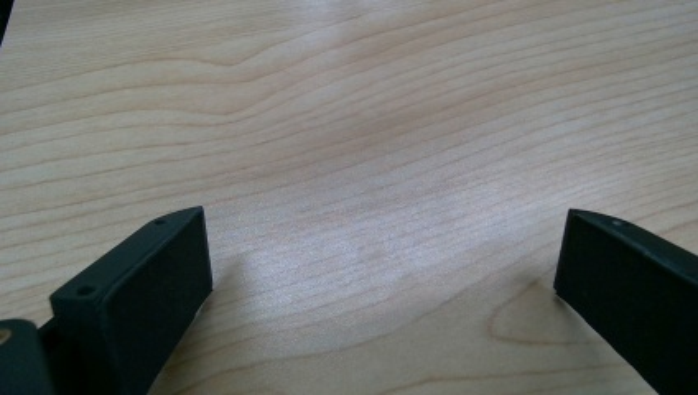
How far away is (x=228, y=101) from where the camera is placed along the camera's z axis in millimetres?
132

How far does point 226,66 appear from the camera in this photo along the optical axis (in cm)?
14.0

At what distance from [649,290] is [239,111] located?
124 millimetres

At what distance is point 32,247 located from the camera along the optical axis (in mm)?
106

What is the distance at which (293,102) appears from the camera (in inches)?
5.14

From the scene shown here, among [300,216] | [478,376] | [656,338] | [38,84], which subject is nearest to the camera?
[656,338]

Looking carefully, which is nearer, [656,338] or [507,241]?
[656,338]

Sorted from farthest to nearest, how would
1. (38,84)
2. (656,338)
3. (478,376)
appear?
(38,84), (478,376), (656,338)

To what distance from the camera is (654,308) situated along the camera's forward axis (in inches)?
2.55

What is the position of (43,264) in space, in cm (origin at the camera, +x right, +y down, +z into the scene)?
(-8.9, 1.9, 10.3)

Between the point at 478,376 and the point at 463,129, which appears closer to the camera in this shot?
the point at 478,376

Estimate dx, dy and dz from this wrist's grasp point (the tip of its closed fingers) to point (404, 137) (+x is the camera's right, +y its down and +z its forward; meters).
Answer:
(0.009, -0.028, 0.009)

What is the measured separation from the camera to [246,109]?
129 mm

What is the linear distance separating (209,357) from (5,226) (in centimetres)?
7.9

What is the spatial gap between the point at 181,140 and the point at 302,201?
0.049 meters

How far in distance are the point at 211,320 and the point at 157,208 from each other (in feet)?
0.134

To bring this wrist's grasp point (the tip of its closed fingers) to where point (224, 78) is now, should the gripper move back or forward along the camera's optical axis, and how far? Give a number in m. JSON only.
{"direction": "forward", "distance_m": 0.023}

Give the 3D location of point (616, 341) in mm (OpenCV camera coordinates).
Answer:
(55, 30, 73)

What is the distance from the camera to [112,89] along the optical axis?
136 mm

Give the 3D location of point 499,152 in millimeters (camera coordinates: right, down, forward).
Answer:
(50, -15, 119)

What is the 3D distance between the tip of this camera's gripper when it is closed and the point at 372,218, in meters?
0.006

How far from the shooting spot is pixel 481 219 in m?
0.108

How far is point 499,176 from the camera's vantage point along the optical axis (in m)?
0.114

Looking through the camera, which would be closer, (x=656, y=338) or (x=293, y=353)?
(x=656, y=338)

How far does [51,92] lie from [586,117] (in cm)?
19.8

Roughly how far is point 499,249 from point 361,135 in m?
0.057

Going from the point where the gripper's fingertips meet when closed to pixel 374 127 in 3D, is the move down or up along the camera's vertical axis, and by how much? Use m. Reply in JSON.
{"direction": "up", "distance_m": 0.032}
